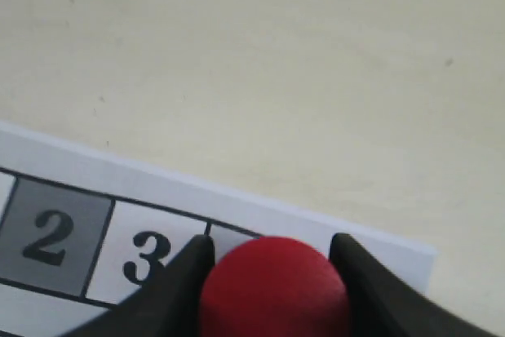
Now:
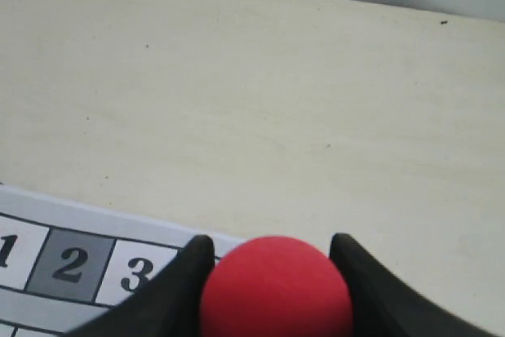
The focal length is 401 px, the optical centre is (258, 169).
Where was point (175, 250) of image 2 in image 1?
[207, 222]
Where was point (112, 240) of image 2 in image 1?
[110, 201]
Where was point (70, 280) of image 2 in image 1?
[49, 261]
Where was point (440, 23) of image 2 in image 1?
out of view
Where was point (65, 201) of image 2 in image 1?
[39, 138]
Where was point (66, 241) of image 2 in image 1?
[41, 200]
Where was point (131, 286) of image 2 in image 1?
[139, 275]
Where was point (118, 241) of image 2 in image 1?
[118, 204]
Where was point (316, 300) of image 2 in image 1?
moved
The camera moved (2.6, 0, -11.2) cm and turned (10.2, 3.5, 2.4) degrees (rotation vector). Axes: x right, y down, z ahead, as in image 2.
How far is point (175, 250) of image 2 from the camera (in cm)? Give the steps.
Same point in image 1: (207, 222)
Lens distortion: small
Without the rotation = (207, 222) rotated by (-10.2, -3.5, -2.4) degrees = (183, 301)
Shift in y = 301 - 250 = 51 px
Pixels from centre = 301 - 169 = 132 px
Depth = (focal length * move down - pixels from centre * move ahead) / shift = (401 * 0 - 132 * (-11.2)) / 51 = (0 - (-1478.4)) / 51 = 1478.4 / 51 = 29.0 cm
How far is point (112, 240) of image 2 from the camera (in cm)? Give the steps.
Same point in image 1: (110, 201)
Lens distortion: small
Without the rotation = (110, 201) rotated by (-10.2, -3.5, -2.4) degrees = (79, 284)
Shift in y = 284 - 240 = 44 px
Pixels from centre = 284 - 169 = 115 px
Depth = (focal length * move down - pixels from centre * move ahead) / shift = (401 * 0 - 115 * (-11.2)) / 44 = (0 - (-1288)) / 44 = 1288 / 44 = 29.3 cm
